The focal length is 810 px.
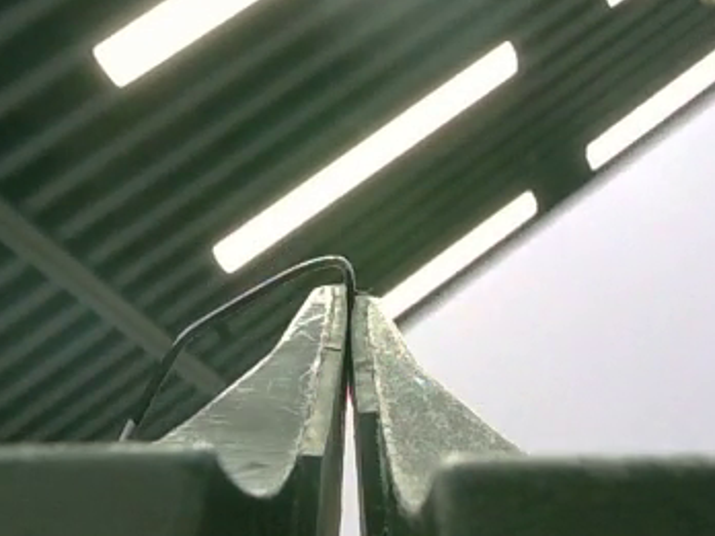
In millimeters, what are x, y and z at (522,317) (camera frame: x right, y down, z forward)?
(154, 45, 753)

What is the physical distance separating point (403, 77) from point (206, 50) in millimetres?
706

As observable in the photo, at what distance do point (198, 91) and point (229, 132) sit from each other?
0.242m

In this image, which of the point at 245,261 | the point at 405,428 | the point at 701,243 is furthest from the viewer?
the point at 245,261

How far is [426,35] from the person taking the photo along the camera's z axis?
91.91 inches

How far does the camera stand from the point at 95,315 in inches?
91.85

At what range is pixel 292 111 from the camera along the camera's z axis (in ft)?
7.391

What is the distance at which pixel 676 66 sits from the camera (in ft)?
11.054

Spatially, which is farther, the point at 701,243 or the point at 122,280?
the point at 122,280

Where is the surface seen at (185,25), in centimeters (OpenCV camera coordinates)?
(-39.1, -55.4, 180.5)

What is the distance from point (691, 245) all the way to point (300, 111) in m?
1.632

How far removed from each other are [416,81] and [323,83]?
13.83 inches

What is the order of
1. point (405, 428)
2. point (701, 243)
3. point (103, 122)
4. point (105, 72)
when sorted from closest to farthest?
point (405, 428) → point (701, 243) → point (105, 72) → point (103, 122)

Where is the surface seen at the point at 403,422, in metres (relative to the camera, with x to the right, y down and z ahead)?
(0.005, 0.016, 0.086)

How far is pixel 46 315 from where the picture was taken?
2.228 meters

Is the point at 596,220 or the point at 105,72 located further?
the point at 105,72

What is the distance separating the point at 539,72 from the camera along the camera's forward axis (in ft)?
9.343

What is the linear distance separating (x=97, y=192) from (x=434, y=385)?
209.2 cm

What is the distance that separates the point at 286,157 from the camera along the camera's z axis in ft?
7.840

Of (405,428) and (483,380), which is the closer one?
(405,428)

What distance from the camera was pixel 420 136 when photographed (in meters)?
2.659

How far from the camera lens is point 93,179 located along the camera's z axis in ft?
6.730

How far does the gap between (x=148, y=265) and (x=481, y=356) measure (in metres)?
1.748
